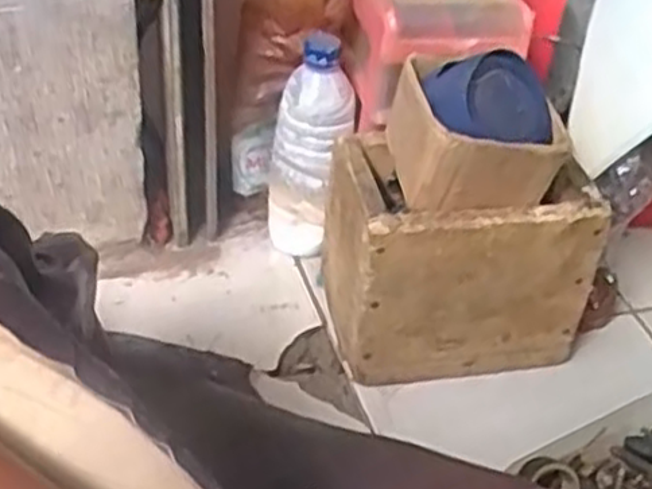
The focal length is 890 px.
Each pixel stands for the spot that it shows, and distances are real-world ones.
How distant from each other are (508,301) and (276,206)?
0.26 meters

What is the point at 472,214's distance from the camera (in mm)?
690

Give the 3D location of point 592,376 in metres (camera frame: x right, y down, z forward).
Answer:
(0.239, 0.119, 0.803)

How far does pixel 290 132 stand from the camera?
2.644ft

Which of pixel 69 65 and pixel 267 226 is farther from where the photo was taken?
pixel 267 226

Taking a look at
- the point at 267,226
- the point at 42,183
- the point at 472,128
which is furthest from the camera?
the point at 267,226

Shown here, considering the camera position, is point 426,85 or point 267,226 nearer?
point 426,85

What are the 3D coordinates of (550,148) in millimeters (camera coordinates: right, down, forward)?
(165, -70, 662)

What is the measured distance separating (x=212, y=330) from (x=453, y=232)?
0.801 feet

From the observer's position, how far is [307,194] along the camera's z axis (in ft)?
2.81

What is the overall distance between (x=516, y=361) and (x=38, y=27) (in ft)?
1.57

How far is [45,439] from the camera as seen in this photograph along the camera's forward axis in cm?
34.5

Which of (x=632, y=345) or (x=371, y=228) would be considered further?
(x=632, y=345)

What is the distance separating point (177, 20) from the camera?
0.76 meters

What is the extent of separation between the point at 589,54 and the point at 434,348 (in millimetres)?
300

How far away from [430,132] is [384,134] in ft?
0.36

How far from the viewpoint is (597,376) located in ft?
2.64

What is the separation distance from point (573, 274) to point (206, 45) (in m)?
0.37

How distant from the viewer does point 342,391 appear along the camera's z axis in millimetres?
766

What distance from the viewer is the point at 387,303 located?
70.7 cm

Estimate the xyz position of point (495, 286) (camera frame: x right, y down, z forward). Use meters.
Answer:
(0.136, 0.034, 0.720)

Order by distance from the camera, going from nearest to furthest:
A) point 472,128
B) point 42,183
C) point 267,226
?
point 472,128 < point 42,183 < point 267,226

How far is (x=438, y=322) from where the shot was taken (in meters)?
0.73
